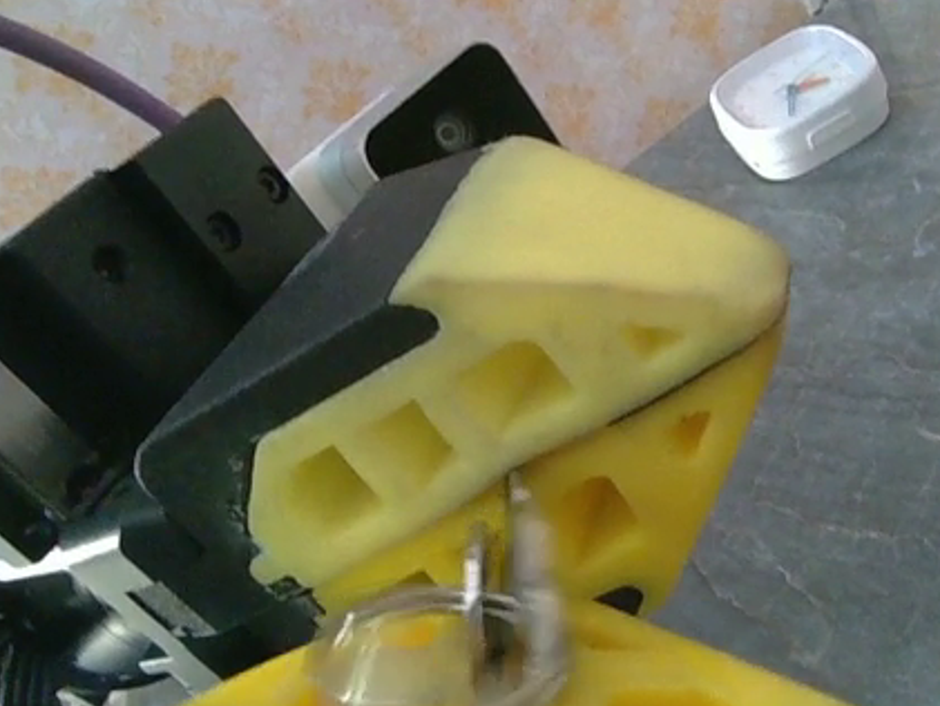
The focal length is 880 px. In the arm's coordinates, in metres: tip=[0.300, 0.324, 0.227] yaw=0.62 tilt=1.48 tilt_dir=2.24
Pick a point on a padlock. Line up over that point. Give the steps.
Padlock: pixel (530, 579)
Spot straight below the gripper: below the picture
Offset right in the picture ≈ 0.008 m
Offset up in the picture ≈ -0.003 m
Picture right, in the arm's axes = (cos(yaw), sin(yaw)) = (cos(0.62), sin(0.62)) = (0.814, 0.581)
Picture up, in the arm's axes = (-sin(yaw), cos(yaw)) = (-0.581, 0.814)
Move = offset right · picture right + offset up · picture up = 0.008 · (0.814, 0.581) + (-0.003) · (-0.581, 0.814) = (0.008, 0.002) m
New position = tip + move = (0.300, 0.324) + (0.008, 0.002) = (0.308, 0.326) m
Length of the move = √(0.008² + 0.002²) = 0.008 m
Lined up before the move (within 0.02 m)? 0.008 < 0.02, so yes
